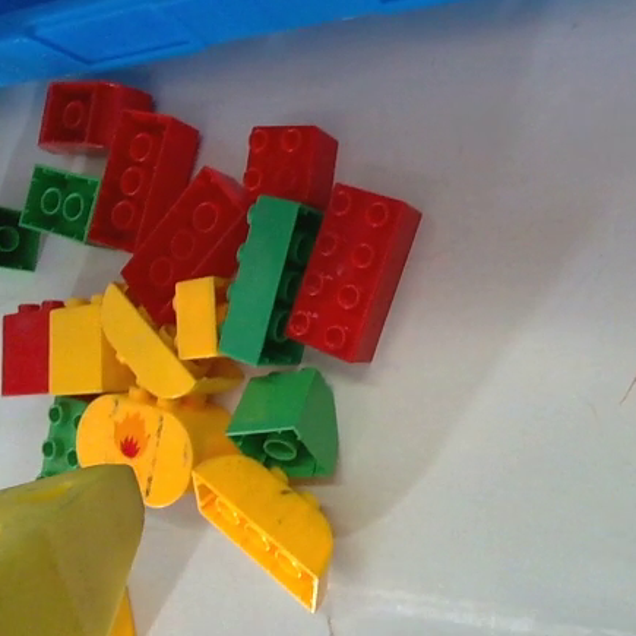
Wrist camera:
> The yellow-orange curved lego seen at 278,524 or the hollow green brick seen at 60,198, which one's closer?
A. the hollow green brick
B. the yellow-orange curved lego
B
